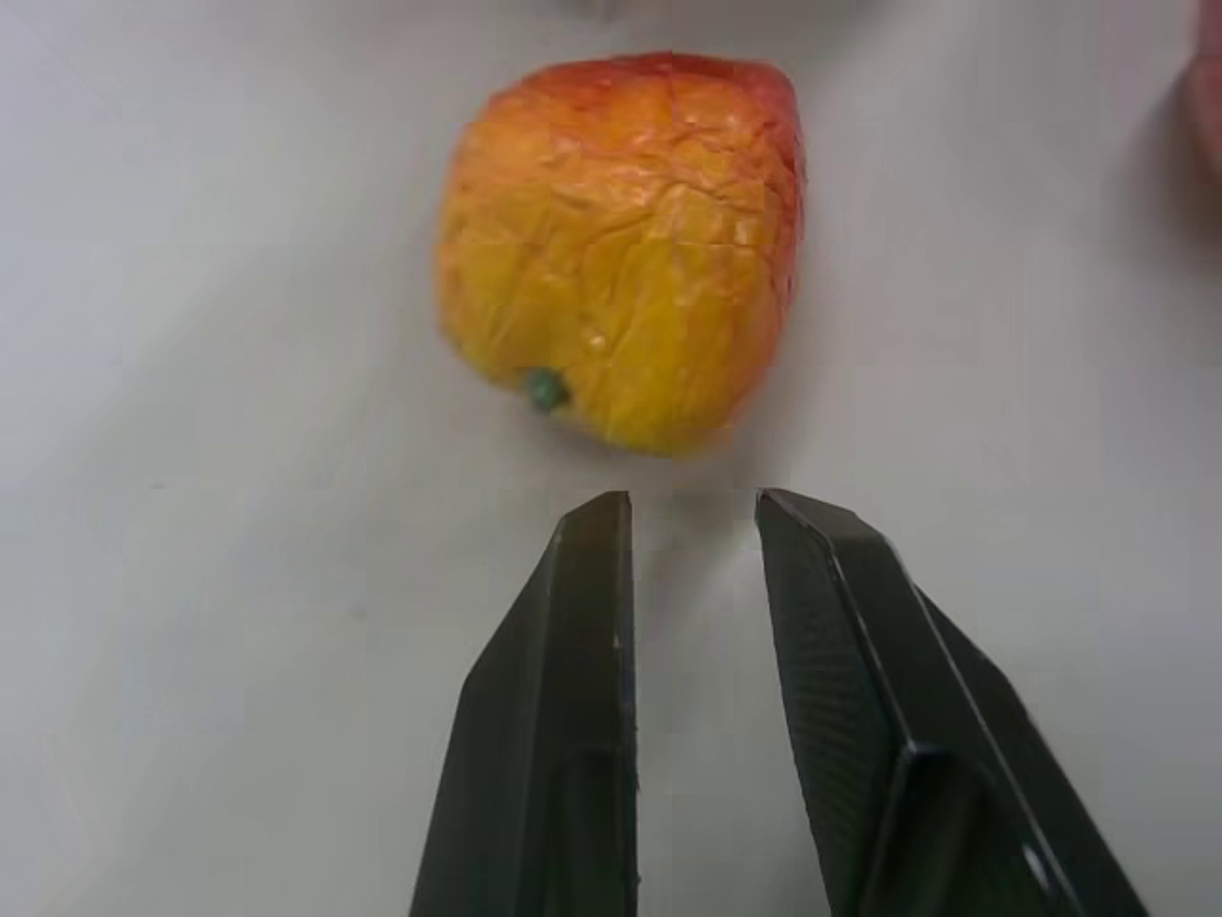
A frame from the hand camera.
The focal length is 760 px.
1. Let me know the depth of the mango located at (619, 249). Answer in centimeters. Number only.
9.3
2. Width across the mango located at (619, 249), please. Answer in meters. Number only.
0.049
